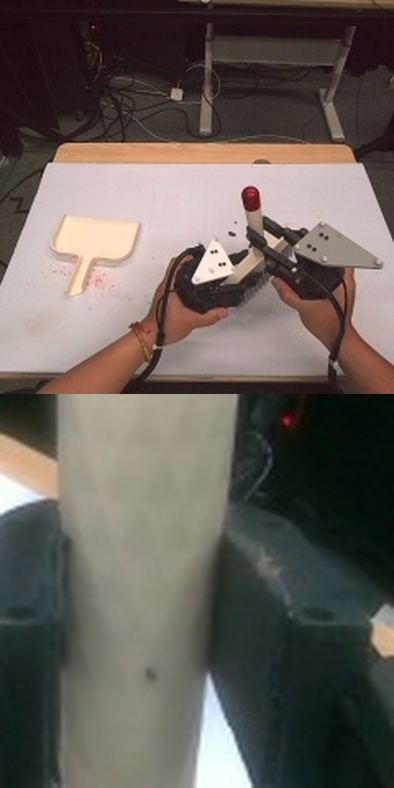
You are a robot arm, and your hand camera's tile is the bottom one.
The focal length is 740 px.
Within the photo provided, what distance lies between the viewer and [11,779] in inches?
3.14

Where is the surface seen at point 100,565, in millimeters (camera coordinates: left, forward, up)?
(12, 92, 3)

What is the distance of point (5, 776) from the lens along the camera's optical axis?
0.261ft

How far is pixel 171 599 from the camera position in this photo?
9.4cm

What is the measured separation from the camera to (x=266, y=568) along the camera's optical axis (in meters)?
0.087

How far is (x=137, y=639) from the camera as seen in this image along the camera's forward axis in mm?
95

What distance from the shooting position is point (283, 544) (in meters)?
0.095

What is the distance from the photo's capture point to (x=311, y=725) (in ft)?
0.271

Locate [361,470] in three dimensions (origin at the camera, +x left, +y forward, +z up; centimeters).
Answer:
(-39.8, 189.9, 30.1)

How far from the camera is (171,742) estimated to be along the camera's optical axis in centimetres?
10.4

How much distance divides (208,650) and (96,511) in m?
0.027

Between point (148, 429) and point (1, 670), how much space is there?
0.106 ft

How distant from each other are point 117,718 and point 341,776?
0.099ft

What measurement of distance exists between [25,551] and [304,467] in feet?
6.472

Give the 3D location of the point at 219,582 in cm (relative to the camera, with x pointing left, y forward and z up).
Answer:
(-0.3, 9.9, 0.1)

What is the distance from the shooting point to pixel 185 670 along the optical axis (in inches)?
3.94
